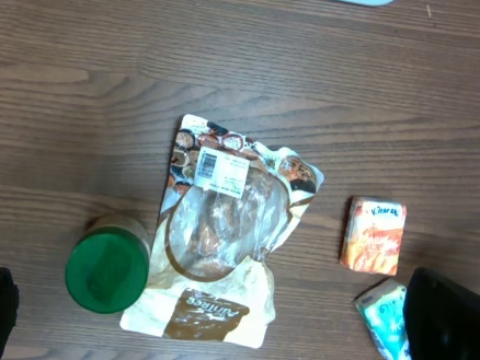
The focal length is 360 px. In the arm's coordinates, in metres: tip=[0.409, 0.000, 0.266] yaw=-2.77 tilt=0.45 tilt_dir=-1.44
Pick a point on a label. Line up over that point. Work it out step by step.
Label: at (220, 170)
Spot straight below the gripper: (159, 191)
Error right in the image: about 0.057 m
Error up in the image: about 0.024 m
Image right, in the arm's axes = (cos(yaw), sin(yaw)) = (cos(-2.77), sin(-2.77)) = (-0.932, -0.363)
Image up, in the arm's axes = (-sin(yaw), cos(yaw)) = (0.363, -0.932)
Move = error right * image right + error up * image up = 0.057 * (-0.932, -0.363) + 0.024 * (0.363, -0.932) = (-0.044, -0.043) m
Goal = tip + move = (0.409, 0.000) + (-0.044, -0.043) = (0.365, -0.043) m
Length of the move = sqrt((-0.044)^2 + (-0.043)^2) = 0.062 m
Already lined up (within 0.02 m)? 0.062 >= 0.02, so no
